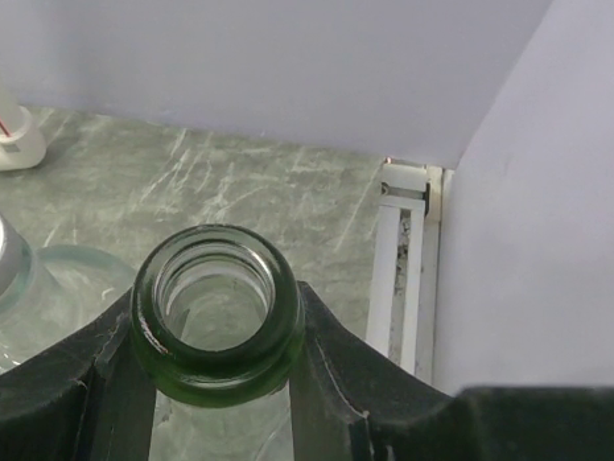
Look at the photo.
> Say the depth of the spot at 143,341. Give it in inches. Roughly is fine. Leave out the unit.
4
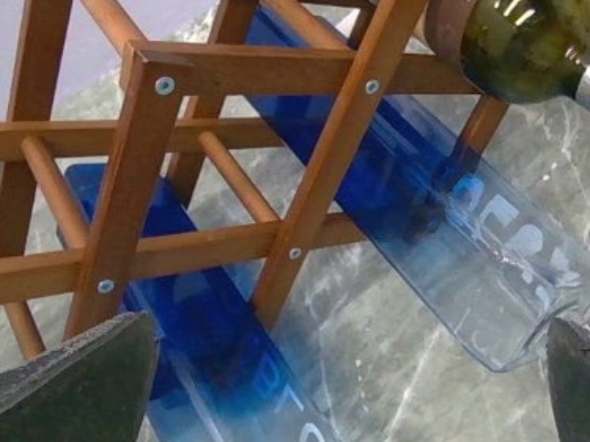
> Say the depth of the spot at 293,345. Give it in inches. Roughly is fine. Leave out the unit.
18
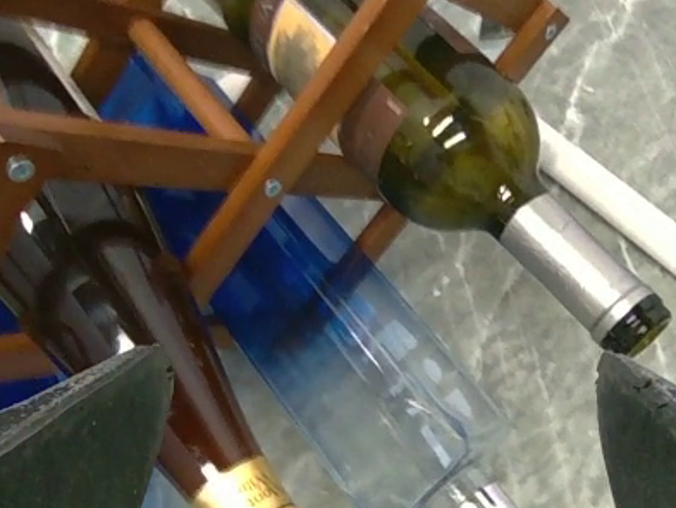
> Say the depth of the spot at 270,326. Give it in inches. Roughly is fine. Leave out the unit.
15
